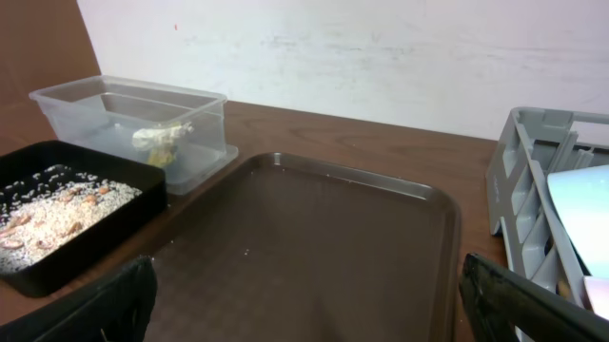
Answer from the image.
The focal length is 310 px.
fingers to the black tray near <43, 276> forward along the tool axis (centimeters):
13.7
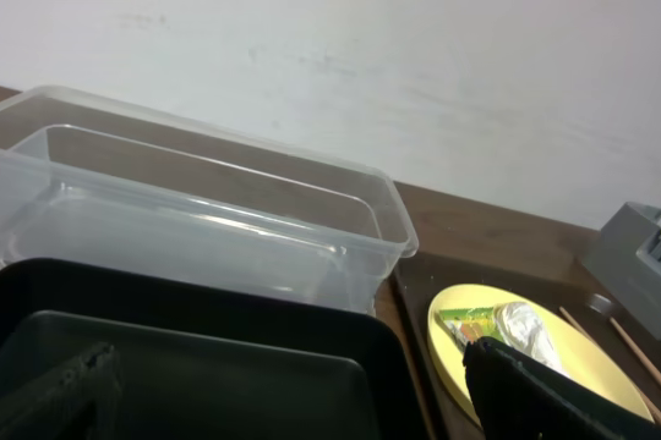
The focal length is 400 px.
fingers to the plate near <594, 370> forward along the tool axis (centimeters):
18.9
